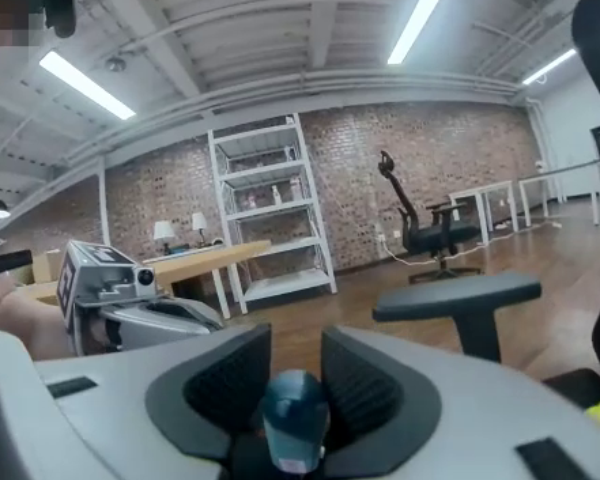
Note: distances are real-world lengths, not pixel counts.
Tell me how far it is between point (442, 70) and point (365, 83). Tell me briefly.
~1.57 m
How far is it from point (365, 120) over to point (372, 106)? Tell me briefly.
It's about 0.27 m.
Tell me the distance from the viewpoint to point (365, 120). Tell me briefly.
Maybe 2.51 m.
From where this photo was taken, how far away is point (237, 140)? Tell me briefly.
Roughly 1.97 m from the viewpoint.
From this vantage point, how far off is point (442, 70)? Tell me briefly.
2.26 m.
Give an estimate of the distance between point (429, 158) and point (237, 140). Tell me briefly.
Close to 2.68 m.
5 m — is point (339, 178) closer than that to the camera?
Yep
